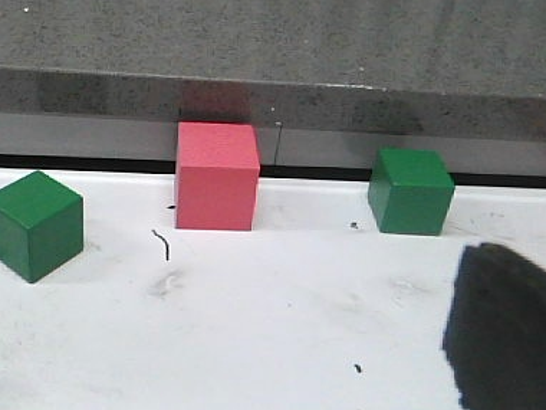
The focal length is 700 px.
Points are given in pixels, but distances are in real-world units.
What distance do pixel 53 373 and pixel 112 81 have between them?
0.222m

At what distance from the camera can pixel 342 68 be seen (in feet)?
1.915

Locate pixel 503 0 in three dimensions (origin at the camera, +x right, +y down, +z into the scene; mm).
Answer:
(245, -218, 760)

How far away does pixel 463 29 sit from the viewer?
2.229 ft

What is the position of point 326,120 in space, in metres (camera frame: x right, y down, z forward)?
(0.044, -0.069, 0.578)

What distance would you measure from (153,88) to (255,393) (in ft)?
0.792

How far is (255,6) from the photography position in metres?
0.667

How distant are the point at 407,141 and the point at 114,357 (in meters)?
0.302

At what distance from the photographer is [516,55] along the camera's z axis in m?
0.644

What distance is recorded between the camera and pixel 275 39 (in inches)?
24.04

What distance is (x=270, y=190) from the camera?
23.45 inches

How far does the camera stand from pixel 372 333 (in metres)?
0.489

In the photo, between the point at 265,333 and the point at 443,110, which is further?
the point at 443,110

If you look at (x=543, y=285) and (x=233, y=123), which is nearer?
(x=543, y=285)

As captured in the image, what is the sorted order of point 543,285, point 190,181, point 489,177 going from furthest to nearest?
point 489,177
point 190,181
point 543,285

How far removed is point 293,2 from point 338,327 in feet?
1.124

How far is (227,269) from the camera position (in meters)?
0.515

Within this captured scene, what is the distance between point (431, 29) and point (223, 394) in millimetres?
407

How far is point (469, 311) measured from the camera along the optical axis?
100mm

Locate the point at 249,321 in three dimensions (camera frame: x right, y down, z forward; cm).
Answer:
(-1.6, 7.6, 48.1)

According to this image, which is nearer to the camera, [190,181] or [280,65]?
[190,181]

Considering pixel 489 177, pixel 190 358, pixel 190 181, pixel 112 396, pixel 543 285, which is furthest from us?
pixel 489 177

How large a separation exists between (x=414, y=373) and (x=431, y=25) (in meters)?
0.354
